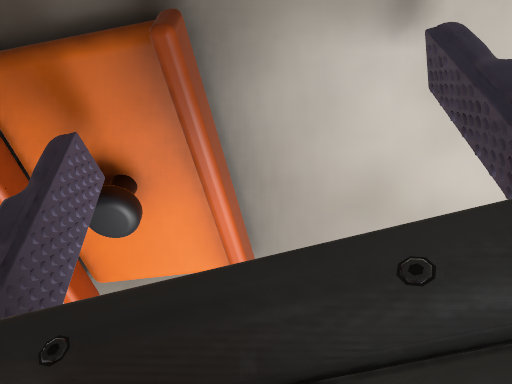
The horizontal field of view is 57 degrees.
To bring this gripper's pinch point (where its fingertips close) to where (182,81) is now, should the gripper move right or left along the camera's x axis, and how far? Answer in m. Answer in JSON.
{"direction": "left", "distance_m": 0.021}

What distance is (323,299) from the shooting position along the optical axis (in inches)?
2.36

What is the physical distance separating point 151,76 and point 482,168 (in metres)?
0.14

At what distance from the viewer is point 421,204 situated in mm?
209

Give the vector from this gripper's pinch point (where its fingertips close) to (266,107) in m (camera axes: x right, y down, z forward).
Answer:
(0.006, -0.006, 0.032)

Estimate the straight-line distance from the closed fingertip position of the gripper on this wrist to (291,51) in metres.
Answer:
0.03

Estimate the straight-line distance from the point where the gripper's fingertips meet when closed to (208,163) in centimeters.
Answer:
2.5

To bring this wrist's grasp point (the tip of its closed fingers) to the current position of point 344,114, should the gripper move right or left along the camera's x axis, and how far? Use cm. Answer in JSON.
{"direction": "right", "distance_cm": 3.6}

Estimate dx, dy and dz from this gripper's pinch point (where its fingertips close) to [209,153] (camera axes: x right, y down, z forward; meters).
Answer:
(-0.014, 0.013, 0.011)

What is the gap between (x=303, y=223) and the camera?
0.719 feet

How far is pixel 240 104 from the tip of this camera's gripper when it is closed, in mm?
33

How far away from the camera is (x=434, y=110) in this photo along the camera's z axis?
180 millimetres

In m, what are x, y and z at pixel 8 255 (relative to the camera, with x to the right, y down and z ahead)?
(-0.058, 0.015, 0.110)

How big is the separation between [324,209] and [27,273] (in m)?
0.13

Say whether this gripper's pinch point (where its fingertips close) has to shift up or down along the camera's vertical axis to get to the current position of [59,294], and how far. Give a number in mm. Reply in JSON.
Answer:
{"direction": "down", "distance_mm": 52}

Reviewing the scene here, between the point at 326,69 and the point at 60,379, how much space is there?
0.14 m

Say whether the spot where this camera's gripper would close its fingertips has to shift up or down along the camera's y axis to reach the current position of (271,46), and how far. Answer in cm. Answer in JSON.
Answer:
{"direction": "up", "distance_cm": 2.5}

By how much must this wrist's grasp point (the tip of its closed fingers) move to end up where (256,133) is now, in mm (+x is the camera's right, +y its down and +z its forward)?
(2, 3, 39)

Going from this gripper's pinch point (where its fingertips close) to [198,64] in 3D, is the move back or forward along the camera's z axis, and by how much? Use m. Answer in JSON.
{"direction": "forward", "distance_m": 0.022}

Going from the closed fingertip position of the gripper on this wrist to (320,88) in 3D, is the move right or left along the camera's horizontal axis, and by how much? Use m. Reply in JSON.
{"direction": "right", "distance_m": 0.026}
